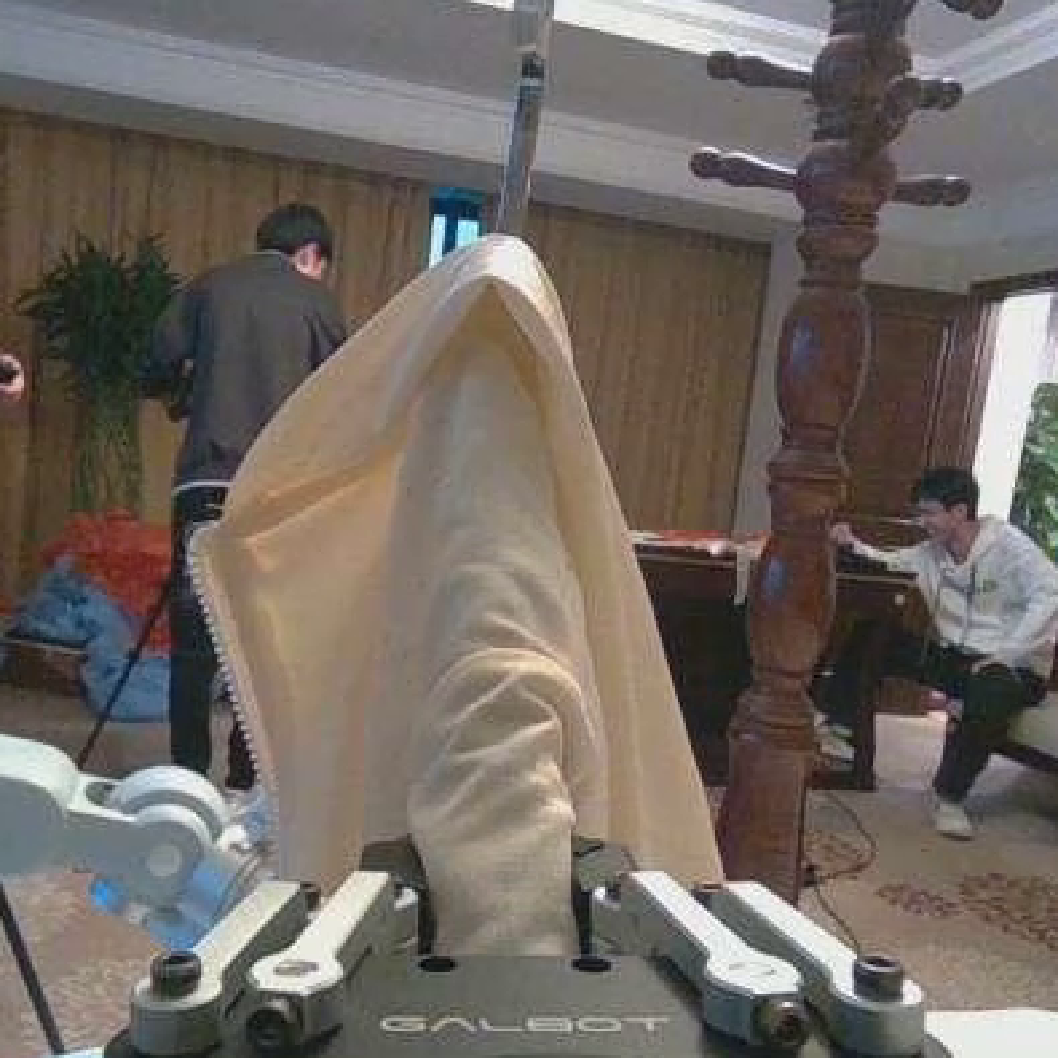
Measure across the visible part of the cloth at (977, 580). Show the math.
Real span ≈ 41.7 cm
Edges: (934, 623), (1024, 536)
Span in the image = √((1024 − 934)² + (623 − 536)²) = 125 px
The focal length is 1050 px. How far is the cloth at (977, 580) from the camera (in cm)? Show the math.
Distance = focal length × real span ÷ span in the image = 1050 × 41.7 ÷ 125 = 350.3 cm
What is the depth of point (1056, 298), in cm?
462.1
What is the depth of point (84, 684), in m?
3.757
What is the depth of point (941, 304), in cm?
484.3
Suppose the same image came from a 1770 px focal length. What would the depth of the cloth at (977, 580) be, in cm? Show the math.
Distance = focal length × real span ÷ span in the image = 1770 × 41.7 ÷ 125 = 590.5 cm
